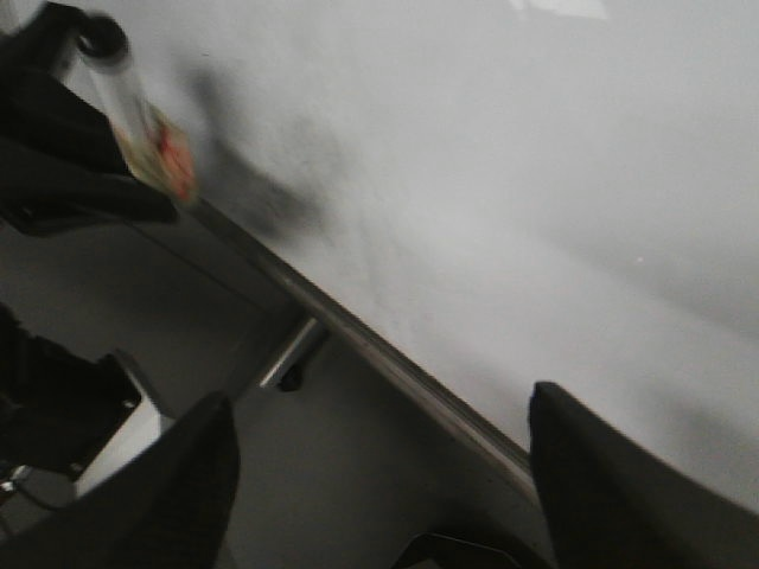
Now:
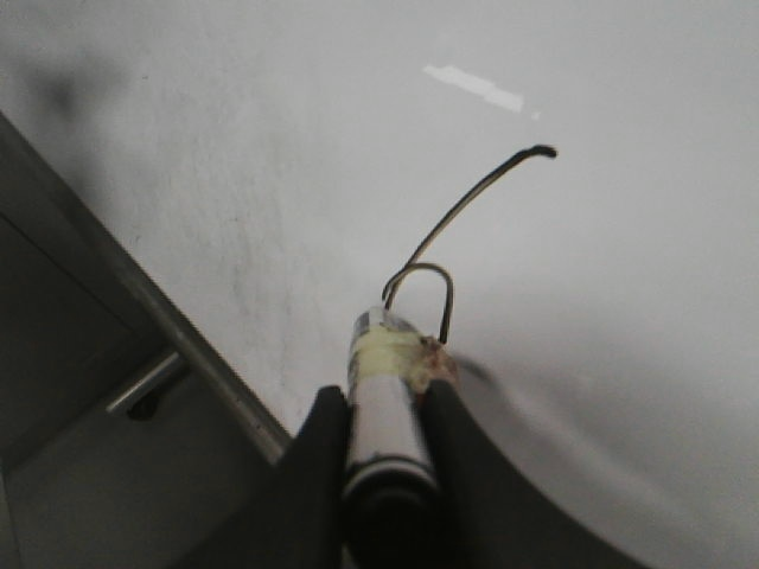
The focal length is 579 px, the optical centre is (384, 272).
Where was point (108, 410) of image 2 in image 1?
[261, 386]
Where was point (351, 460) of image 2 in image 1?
on the gripper
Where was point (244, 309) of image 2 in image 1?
[330, 240]
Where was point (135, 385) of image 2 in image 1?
[280, 361]
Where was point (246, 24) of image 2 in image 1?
out of view
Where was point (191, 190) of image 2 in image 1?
[266, 148]
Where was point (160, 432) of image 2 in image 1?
[310, 398]
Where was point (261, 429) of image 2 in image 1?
[366, 340]
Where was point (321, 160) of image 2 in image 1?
[359, 84]
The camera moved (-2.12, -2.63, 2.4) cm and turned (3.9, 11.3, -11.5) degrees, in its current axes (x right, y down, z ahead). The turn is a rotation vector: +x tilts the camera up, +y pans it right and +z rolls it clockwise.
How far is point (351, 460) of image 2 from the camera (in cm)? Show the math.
In image 1: it moves with the camera, so can't triangulate
Depth ≈ 8.6 cm
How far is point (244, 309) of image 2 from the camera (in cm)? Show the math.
In image 1: (330, 240)
Lens distortion: small
With the camera's turn undone = (330, 240) rotated by (-3.9, -11.3, 11.5) degrees = (216, 257)
Disparity in y = 257 - 309 = -52 px
Pixels from centre = 257 - 272 = -15 px
Depth = (focal length × move down - pixels from centre × move ahead) / disparity = (579 × (-2.63) - (-15) × 2.4) / (-52) = (-1522.77 - (-36)) / (-52) = -1486.77 / (-52) = 28.6 cm
